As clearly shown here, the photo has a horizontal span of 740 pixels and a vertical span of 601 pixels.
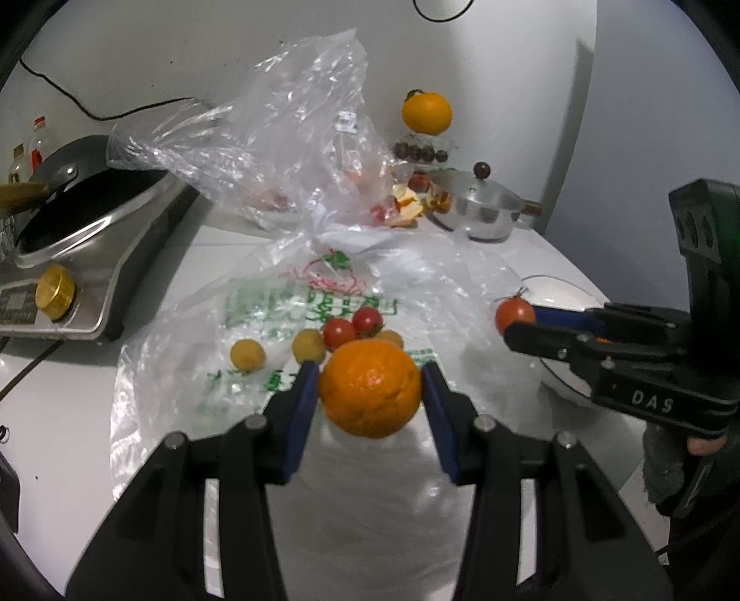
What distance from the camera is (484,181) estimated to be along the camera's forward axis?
0.399 meters

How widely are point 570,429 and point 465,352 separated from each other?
4.84 inches

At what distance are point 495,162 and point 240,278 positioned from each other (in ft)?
2.422

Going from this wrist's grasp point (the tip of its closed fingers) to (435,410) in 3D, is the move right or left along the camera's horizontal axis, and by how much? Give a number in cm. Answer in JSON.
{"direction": "right", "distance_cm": 2.4}

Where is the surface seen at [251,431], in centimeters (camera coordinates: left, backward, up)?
(3.3, -6.9, -3.8)

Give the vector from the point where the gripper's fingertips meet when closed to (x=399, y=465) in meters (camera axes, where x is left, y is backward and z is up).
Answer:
(-0.020, -0.027, -0.071)

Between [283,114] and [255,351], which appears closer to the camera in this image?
[255,351]

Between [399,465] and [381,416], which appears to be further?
[399,465]

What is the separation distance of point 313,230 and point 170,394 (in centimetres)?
18.1

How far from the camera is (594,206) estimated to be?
18.02 inches

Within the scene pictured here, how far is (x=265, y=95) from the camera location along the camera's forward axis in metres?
0.211

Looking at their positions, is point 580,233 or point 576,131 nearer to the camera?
point 580,233

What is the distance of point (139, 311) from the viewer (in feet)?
0.722

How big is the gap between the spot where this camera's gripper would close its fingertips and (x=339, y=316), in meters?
0.123

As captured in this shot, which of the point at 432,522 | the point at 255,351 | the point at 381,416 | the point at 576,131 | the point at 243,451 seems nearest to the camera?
the point at 243,451

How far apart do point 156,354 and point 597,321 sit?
275mm

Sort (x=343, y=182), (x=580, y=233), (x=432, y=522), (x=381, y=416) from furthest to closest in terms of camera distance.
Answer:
(x=580, y=233) > (x=343, y=182) > (x=432, y=522) > (x=381, y=416)

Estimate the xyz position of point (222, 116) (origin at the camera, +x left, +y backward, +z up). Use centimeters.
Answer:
(21.9, -31.9, 27.4)

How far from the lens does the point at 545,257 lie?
0.408 meters

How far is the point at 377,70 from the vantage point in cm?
45.0

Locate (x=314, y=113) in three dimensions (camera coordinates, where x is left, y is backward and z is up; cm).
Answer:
(6.0, -26.3, 20.7)

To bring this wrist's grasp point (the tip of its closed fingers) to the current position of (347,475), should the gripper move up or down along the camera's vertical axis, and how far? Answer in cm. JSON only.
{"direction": "down", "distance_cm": 7.3}

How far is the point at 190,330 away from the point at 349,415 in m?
0.160

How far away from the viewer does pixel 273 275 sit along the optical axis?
242mm

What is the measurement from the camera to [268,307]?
0.790 ft

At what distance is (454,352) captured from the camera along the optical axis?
231 millimetres

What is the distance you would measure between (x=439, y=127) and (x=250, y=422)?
1.790 ft
